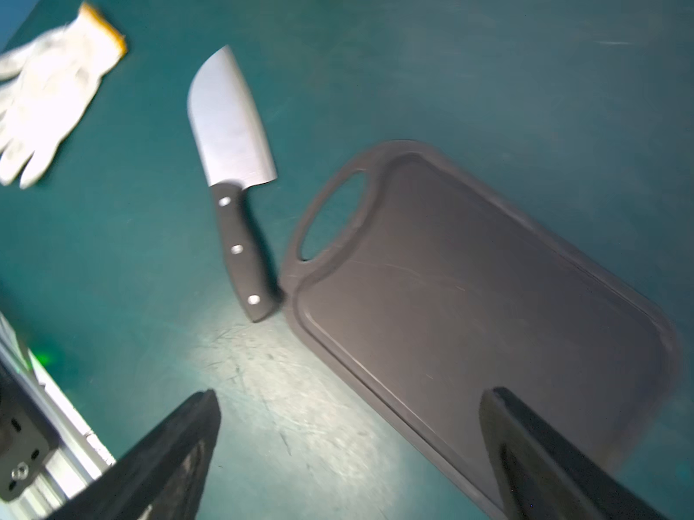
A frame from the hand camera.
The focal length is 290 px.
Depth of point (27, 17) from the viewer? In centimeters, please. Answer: About 34.4 centimeters
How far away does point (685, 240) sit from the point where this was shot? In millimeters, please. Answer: About 245 millimeters
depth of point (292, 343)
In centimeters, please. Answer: About 27.1 centimeters
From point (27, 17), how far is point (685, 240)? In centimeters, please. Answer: About 72.7 centimeters
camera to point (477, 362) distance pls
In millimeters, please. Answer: About 252 millimeters
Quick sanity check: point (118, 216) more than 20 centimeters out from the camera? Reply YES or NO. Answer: YES
